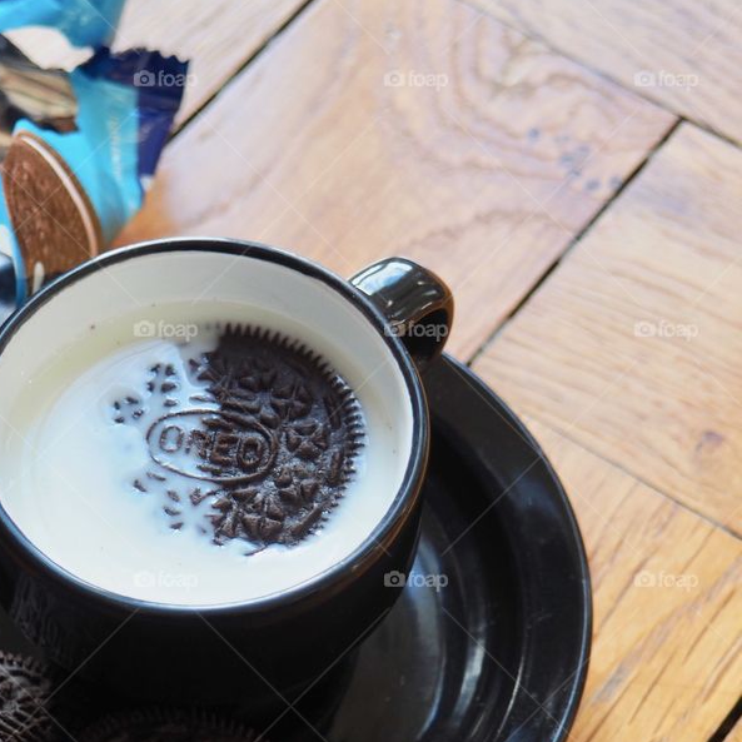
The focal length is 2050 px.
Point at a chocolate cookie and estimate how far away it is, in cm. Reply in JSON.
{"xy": [248, 438], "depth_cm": 36.2}
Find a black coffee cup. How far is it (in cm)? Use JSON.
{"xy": [238, 625], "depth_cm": 33.1}
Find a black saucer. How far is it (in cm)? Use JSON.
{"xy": [406, 683], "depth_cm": 37.2}
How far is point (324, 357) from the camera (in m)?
0.369
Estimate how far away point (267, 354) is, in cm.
37.4
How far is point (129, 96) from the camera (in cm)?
44.2
